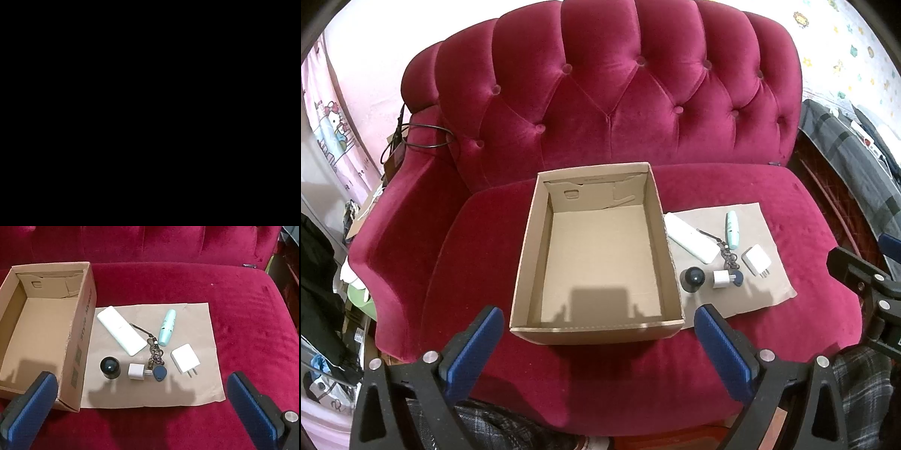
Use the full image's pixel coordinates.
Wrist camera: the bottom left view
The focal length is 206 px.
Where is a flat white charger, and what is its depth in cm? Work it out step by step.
Location: (184, 358)
Opposite edges: (178, 347), (192, 371)
Size in pixels = sqrt((192 - 178)**2 + (371 - 347)**2) = 28 px
Actual size ~ 5.7 cm
Distance = focal length * actual size / size in pixels = 206 * 5.7 / 28 = 41.9 cm
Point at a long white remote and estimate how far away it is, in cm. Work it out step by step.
Location: (121, 330)
Opposite edges: (112, 337), (128, 322)
Size in pixels = sqrt((128 - 112)**2 + (337 - 322)**2) = 22 px
Actual size ~ 4.7 cm
Distance = focal length * actual size / size in pixels = 206 * 4.7 / 22 = 44.0 cm
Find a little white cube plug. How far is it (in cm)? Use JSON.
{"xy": [135, 371], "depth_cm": 38.3}
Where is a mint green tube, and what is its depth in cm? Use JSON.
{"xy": [167, 327], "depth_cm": 44.7}
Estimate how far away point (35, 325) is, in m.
0.467
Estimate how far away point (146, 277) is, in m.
0.575
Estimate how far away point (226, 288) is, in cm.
55.2
